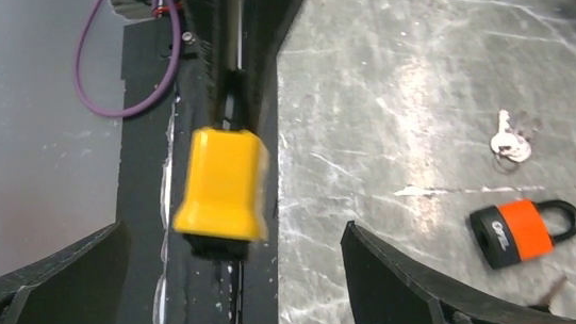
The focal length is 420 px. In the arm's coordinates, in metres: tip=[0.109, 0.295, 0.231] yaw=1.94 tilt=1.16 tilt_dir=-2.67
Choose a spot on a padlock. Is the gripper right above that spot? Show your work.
Padlock: at (512, 235)
Going straight down, the gripper lands at: (234, 234)
Offset right in the picture ≈ 0.152 m
Offset up in the picture ≈ 0.023 m
Picture right, in the arm's axes = (cos(yaw), sin(yaw)) = (cos(1.94), sin(1.94)) = (-0.361, 0.933)
Picture up, in the arm's axes = (-sin(yaw), cos(yaw)) = (-0.933, -0.361)
Move = offset right * picture right + offset up * picture up = 0.152 * (-0.361, 0.933) + 0.023 * (-0.933, -0.361) = (-0.076, 0.134) m
Goal = tip + move = (0.109, 0.295) + (-0.076, 0.134) = (0.033, 0.429) m
Length of the move = sqrt((-0.076)^2 + 0.134^2) = 0.154 m
Lined up (within 0.02 m)? 0.154 >= 0.02, so no
